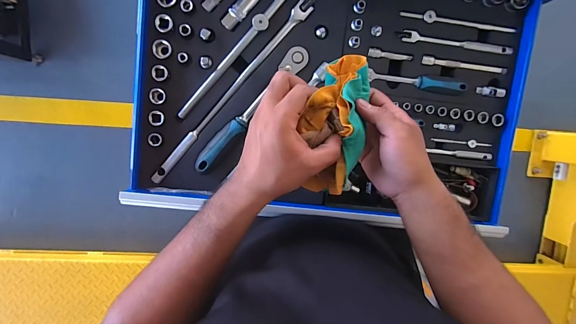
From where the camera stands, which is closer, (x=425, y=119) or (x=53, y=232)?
(x=425, y=119)

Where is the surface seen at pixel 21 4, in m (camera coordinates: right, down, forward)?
(-1.033, -0.609, 1.195)

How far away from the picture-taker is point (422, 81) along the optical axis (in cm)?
48.8

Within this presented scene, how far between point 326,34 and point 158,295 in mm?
416

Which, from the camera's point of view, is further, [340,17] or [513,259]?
[513,259]

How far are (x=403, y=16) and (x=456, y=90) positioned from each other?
143 millimetres

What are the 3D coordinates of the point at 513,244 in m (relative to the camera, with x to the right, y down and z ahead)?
(1.208, 0.443, 1.655)

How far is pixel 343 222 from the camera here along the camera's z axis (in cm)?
47.5

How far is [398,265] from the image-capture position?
0.35 m

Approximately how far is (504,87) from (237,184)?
0.47 metres

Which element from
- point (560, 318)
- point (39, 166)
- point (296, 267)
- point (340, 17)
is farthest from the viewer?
point (560, 318)

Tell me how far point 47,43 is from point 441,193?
156.7 centimetres

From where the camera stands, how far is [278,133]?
305mm

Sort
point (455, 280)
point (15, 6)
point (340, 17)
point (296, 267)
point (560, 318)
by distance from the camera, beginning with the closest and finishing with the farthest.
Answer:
point (296, 267) → point (455, 280) → point (340, 17) → point (15, 6) → point (560, 318)

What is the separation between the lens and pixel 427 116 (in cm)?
49.5

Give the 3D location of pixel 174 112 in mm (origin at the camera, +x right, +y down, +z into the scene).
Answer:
(-170, -75, 462)

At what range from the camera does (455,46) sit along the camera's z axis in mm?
488

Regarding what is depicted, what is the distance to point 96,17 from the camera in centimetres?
129.5

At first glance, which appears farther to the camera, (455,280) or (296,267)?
(455,280)

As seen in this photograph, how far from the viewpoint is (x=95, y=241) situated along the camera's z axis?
139.2 centimetres

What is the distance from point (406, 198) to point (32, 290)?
4.957 ft

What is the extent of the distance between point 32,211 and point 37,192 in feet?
0.28

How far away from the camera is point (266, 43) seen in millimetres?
466
